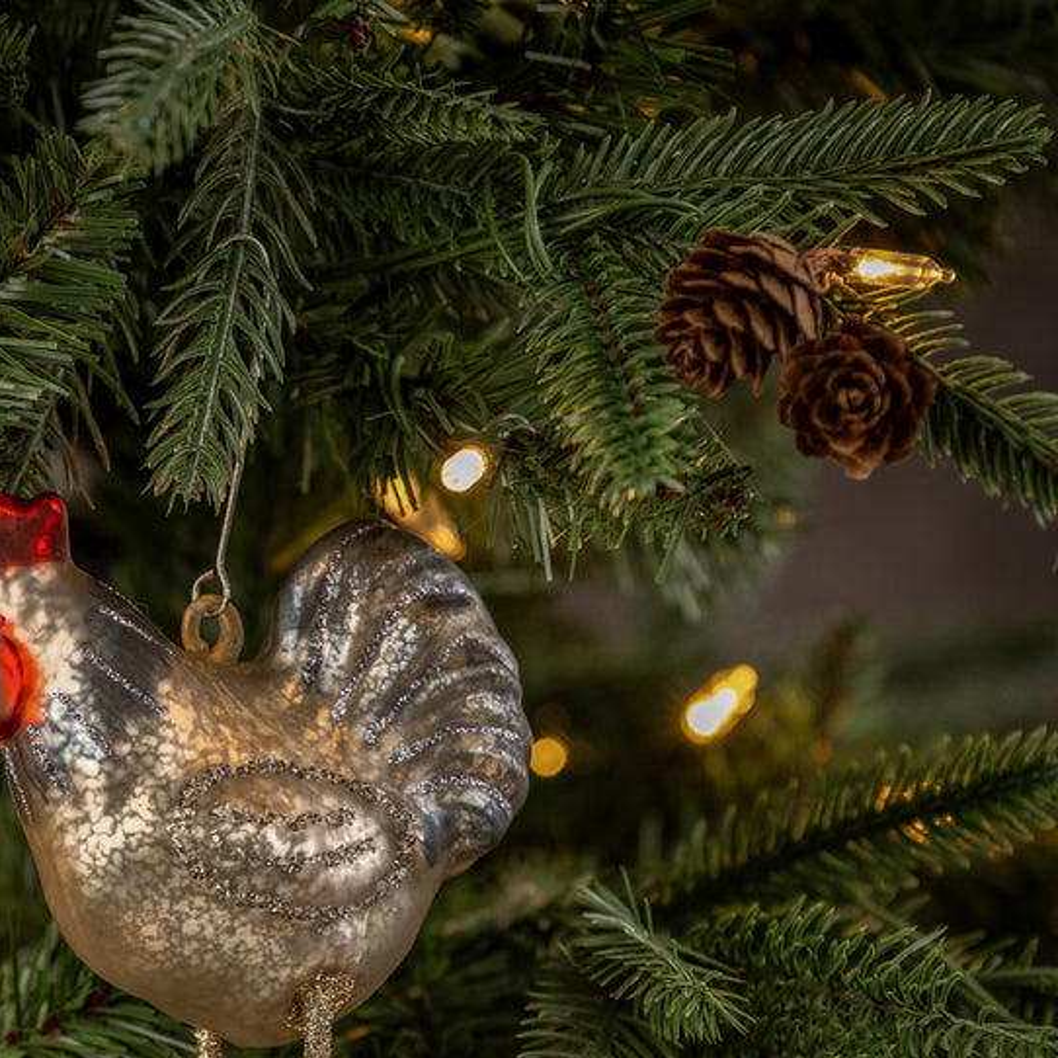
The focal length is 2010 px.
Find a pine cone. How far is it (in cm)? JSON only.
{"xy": [736, 309], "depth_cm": 29.6}
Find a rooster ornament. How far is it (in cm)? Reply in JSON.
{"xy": [241, 793], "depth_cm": 33.9}
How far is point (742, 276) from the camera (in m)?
0.296
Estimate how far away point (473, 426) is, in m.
0.334
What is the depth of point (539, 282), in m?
0.316
